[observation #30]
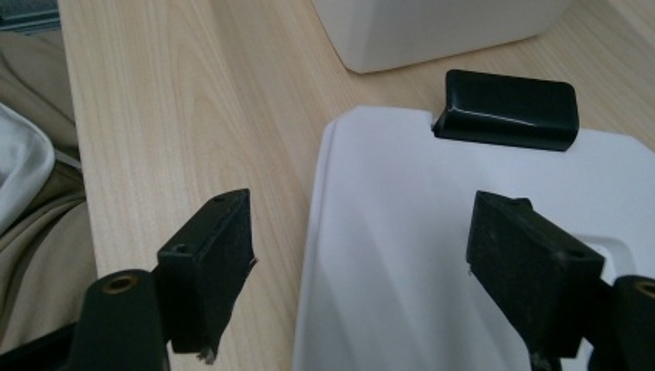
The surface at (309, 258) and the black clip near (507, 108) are 12.0 centimetres apart.
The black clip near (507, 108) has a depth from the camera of 16.3 centimetres.
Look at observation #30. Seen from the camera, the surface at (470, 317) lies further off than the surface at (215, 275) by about 6.2 centimetres.
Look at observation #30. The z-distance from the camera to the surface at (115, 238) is 17.0 centimetres.
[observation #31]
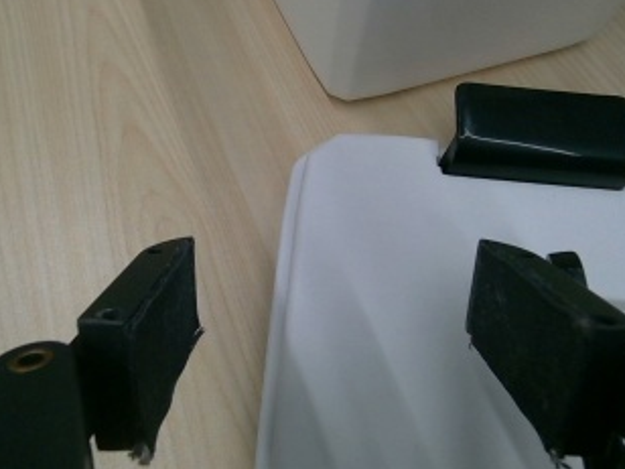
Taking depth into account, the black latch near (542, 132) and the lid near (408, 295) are 7.8 centimetres apart.
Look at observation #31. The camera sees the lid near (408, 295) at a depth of 14.9 centimetres.
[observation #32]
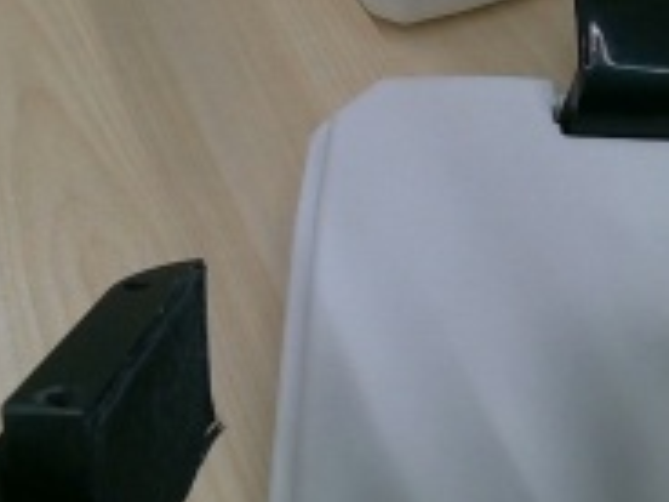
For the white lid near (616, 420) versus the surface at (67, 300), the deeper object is the surface at (67, 300).
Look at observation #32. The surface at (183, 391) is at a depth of 9.1 centimetres.
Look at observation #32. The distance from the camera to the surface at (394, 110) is 17.9 centimetres.
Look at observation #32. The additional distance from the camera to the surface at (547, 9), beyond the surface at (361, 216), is 6.2 centimetres.
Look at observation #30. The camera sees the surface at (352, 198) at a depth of 15.7 centimetres.
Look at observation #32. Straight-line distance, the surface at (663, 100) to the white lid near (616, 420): 6.9 centimetres.
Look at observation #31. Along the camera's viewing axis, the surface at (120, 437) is 7.0 centimetres out.
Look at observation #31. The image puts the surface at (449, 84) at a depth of 22.9 centimetres.
